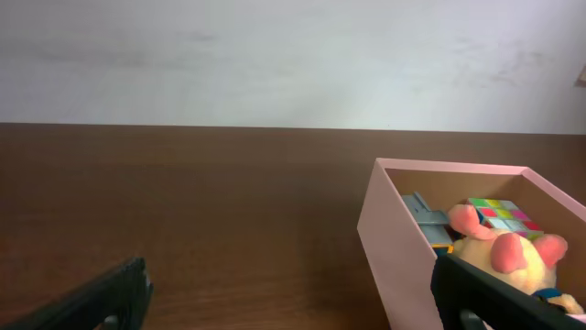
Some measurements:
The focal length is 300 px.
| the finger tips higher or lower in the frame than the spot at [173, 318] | higher |
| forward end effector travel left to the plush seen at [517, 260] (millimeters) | 99 |
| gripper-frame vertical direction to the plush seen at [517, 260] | down |
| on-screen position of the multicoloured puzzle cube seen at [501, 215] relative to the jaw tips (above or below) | above |
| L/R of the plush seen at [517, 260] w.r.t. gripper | right |
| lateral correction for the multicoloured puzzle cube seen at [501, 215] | right |
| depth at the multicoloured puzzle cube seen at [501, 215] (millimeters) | 332 |
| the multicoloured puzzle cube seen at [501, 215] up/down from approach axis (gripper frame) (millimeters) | down by 125 |
